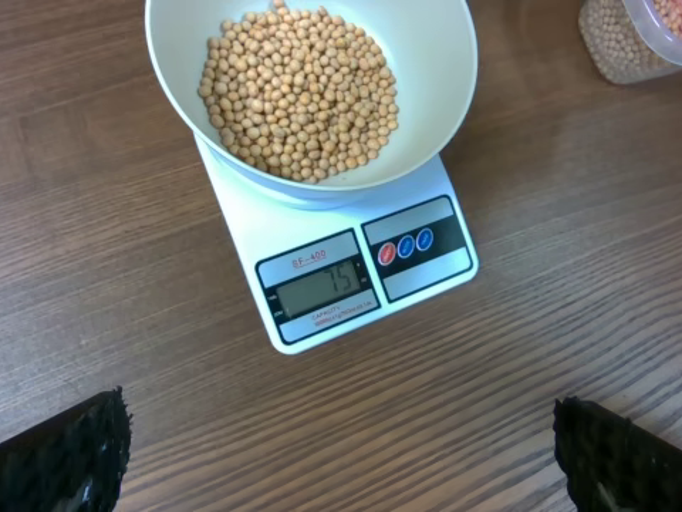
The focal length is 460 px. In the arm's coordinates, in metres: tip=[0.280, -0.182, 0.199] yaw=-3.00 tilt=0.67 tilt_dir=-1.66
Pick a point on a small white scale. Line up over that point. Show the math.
Small white scale: pixel (344, 263)
Spot straight below the gripper: (291, 370)
Gap right in the image ≈ 0.031 m
Gap up in the image ≈ 0.068 m
Image right, in the arm's axes = (cos(yaw), sin(yaw)) = (cos(-3.00), sin(-3.00)) = (-0.990, -0.141)
Image up, in the arm's axes = (-sin(yaw), cos(yaw)) = (0.141, -0.990)
Move = gap right · image right + gap up · image up = 0.031 · (-0.990, -0.141) + 0.068 · (0.141, -0.990) = (-0.021, -0.072) m
Target = tip + move = (0.280, -0.182) + (-0.021, -0.072) = (0.259, -0.254) m
Length of the move = √((-0.021)² + (-0.072)²) = 0.075 m
Lined up before the move (within 0.02 m)? 0.075 ≥ 0.02, so no
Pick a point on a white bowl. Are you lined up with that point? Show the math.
White bowl: pixel (424, 30)
Spot straight below the gripper: (291, 370)
Gap right in the image ≈ 0.067 m
Gap up in the image ≈ 0.203 m
Image right, in the arm's axes = (cos(yaw), sin(yaw)) = (cos(-3.00), sin(-3.00)) = (-0.990, -0.141)
Image up, in the arm's axes = (-sin(yaw), cos(yaw)) = (0.141, -0.990)
Move = gap right · image right + gap up · image up = 0.067 · (-0.990, -0.141) + 0.203 · (0.141, -0.990) = (-0.038, -0.210) m
Target = tip + move = (0.280, -0.182) + (-0.038, -0.210) = (0.242, -0.392) m
Length of the move = √((-0.038)² + (-0.210)²) = 0.213 m
Lined up (within 0.02 m)? 0.213 ≥ 0.02, so no
